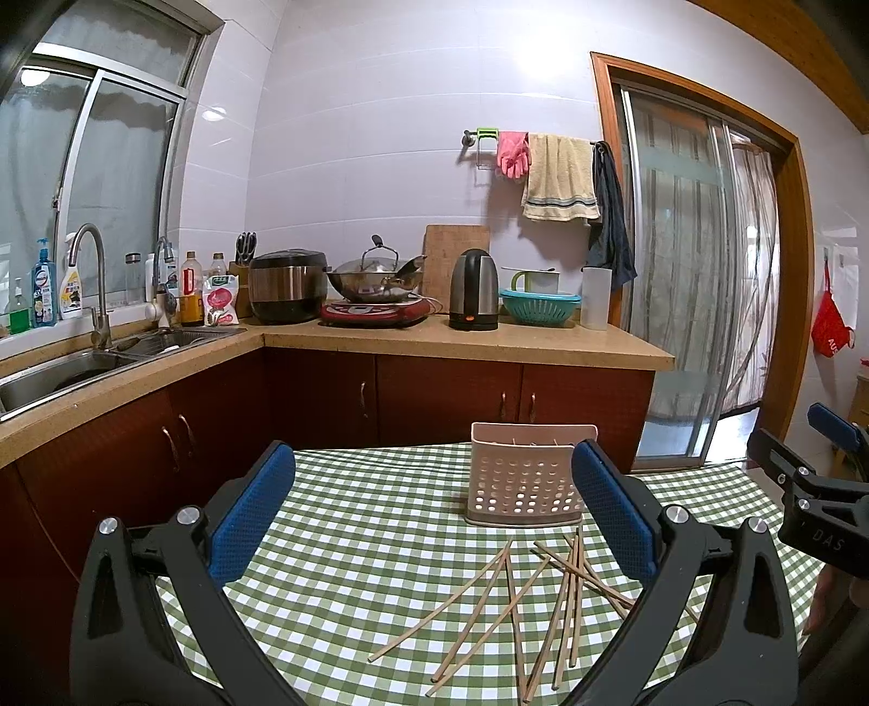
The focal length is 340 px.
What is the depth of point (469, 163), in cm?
120.5
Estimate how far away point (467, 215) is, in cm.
125.8
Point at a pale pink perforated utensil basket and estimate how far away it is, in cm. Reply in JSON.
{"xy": [525, 478], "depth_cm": 41.7}
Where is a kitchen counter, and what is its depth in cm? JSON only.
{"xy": [461, 340], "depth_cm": 82.3}
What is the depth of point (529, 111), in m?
1.103
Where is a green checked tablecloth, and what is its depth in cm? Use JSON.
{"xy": [369, 543], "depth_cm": 40.0}
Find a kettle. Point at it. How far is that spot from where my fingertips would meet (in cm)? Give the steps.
Where the fingertips would meet: pixel (433, 438), depth ≈ 13.1 cm
Kettle: pixel (473, 291), depth ≈ 91.2 cm
Ahead = object depth − fingertip depth = 91.2 − 13.1 = 78.1 cm
Right of the fingertips ≈ 11.0 cm
Down from the fingertips ≈ -19.9 cm
Straight-line distance = √(ahead² + right² + down²) = √(78.1² + 11.0² + (-19.9)²) = 81.3 cm
